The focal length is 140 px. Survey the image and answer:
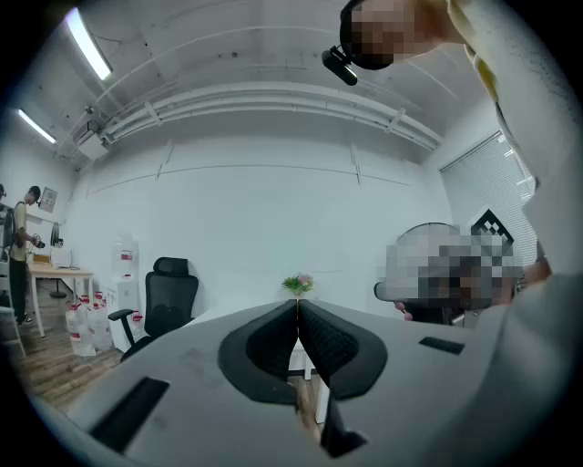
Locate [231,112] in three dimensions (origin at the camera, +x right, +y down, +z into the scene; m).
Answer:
(-0.903, -1.740, 1.516)

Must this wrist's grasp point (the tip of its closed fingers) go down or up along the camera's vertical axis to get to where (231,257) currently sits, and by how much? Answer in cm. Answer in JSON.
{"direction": "down", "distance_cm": 16.9}

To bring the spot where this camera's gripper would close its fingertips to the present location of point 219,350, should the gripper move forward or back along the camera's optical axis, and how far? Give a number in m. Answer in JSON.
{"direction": "back", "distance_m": 0.068}

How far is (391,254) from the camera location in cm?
126.6

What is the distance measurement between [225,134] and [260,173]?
818 mm

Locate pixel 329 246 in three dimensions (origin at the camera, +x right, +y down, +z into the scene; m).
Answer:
(0.326, 0.132, 1.244)

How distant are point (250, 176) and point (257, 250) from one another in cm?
75.6

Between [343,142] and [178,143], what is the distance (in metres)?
2.204

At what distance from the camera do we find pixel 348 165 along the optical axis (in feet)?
4.830

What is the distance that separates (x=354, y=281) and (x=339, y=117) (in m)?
1.766

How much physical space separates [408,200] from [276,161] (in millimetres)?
1724

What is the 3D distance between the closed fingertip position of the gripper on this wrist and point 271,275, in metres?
1.097

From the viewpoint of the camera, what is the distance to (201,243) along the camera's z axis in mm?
1126

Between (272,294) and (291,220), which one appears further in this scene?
(291,220)

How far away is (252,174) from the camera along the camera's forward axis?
4.339 ft

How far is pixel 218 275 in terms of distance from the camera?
3.577ft

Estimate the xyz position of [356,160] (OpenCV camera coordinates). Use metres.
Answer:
(0.775, -0.898, 1.505)

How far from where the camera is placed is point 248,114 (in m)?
1.528

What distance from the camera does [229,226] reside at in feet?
3.903

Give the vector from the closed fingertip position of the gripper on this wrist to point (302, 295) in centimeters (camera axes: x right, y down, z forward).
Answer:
(6.9, 49.9, 101.8)

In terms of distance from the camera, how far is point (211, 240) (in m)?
1.145

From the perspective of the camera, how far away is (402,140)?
177.1cm

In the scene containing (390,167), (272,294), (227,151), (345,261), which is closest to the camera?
(272,294)

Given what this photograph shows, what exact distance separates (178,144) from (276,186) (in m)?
1.549

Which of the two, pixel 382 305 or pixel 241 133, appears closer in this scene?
pixel 382 305

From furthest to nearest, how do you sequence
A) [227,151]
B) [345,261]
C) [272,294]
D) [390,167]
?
[390,167], [227,151], [345,261], [272,294]

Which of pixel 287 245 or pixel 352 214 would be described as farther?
pixel 352 214
